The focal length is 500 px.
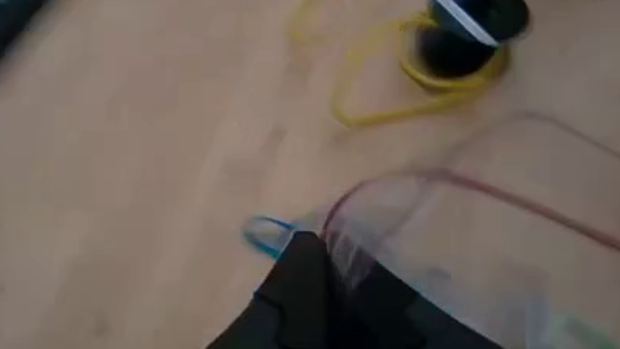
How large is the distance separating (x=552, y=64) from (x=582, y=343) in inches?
7.71

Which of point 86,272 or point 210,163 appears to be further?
point 210,163

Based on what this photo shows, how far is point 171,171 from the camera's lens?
31.3cm

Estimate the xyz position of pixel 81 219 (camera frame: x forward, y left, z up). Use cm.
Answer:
(29.4, 13.8, -2.7)

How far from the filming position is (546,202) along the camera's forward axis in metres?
0.316

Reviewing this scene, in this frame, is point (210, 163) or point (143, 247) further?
point (210, 163)

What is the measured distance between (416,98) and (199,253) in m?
0.178

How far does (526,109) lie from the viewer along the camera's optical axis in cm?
34.8

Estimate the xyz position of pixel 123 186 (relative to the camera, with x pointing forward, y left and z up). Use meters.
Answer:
(0.305, 0.116, -0.008)

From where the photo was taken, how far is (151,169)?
1.025 ft

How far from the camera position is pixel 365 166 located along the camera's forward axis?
321 mm

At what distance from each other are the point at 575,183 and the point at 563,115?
52mm

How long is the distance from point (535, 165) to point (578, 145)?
0.036 metres

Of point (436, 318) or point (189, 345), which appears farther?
point (189, 345)

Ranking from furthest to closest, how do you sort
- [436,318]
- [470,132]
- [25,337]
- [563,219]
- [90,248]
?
[470,132]
[563,219]
[90,248]
[25,337]
[436,318]

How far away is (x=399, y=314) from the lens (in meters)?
0.070

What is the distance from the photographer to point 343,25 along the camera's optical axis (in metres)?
0.377

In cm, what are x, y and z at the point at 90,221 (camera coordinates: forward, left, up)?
(29.4, 13.2, -2.8)

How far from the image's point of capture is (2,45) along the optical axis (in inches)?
13.53

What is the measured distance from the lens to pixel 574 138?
339 mm

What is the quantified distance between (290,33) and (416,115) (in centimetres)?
11.1

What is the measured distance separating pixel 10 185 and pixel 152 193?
0.090 m

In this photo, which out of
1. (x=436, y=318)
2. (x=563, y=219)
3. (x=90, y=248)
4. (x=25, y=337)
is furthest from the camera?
(x=563, y=219)
